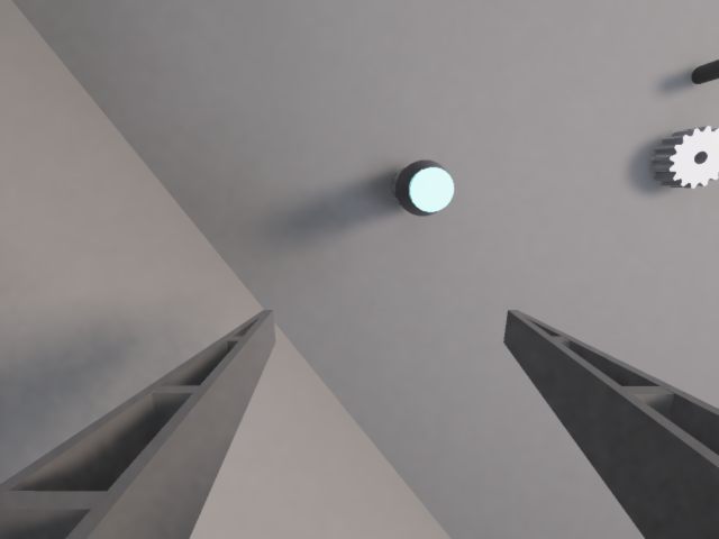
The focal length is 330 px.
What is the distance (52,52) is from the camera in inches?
13.16

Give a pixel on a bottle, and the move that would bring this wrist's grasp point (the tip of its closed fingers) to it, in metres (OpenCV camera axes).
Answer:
[422,188], offset (0.033, -0.078, 0.109)

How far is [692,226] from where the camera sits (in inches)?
13.80

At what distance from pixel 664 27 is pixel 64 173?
0.544 m

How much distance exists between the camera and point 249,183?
14.26 inches

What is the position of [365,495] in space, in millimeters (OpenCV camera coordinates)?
(7, 251, 360)

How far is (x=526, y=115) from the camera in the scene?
1.084ft

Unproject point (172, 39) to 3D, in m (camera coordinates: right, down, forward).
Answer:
(-0.189, -0.232, 0.329)

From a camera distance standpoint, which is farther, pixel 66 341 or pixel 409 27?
pixel 409 27

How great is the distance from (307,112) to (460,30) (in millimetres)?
168

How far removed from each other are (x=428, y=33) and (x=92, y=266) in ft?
1.162

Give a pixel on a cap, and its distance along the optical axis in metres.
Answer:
[706, 73], 0.300 metres

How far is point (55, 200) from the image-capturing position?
0.783 ft

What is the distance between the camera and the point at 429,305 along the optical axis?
0.390 m

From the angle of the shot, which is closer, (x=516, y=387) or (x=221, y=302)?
(x=221, y=302)

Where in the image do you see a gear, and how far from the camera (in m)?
[688,158], 0.312 m

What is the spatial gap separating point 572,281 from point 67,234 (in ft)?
1.557

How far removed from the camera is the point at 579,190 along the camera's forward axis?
0.347 m

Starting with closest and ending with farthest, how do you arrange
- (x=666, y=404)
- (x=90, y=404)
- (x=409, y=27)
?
1. (x=666, y=404)
2. (x=90, y=404)
3. (x=409, y=27)

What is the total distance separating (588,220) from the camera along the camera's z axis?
13.96 inches
